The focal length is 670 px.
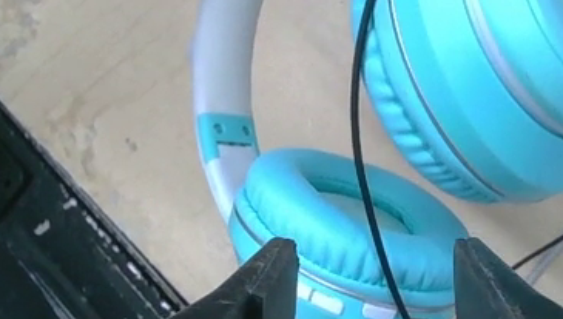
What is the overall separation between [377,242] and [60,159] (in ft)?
1.26

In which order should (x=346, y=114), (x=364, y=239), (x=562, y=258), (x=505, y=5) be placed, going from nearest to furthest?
1. (x=505, y=5)
2. (x=364, y=239)
3. (x=562, y=258)
4. (x=346, y=114)

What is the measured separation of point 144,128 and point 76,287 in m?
0.12

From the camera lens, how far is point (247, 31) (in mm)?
302

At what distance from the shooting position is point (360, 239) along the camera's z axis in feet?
0.65

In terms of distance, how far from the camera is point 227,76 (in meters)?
0.30

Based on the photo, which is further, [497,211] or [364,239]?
[497,211]

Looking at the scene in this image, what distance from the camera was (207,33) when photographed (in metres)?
0.30

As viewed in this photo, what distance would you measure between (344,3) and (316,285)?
29.1 cm

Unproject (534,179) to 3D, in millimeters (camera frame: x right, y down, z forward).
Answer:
(65, 5, 165)

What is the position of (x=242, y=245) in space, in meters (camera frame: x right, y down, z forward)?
(-0.012, 0.028, 0.222)

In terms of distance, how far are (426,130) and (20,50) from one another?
469 mm

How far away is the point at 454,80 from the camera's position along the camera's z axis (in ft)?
0.51

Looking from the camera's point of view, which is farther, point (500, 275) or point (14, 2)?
point (14, 2)

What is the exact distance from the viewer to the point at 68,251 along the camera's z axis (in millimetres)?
510

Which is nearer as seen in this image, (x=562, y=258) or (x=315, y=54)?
(x=562, y=258)

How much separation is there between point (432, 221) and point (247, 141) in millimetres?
108

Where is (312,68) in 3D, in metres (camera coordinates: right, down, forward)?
(0.022, -0.061, 0.452)

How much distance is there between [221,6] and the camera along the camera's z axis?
294mm

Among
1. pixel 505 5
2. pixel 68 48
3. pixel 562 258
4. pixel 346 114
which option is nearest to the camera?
pixel 505 5

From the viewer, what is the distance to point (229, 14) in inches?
11.63

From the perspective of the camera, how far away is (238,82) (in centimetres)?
30.4

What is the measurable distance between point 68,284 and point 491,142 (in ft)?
1.35
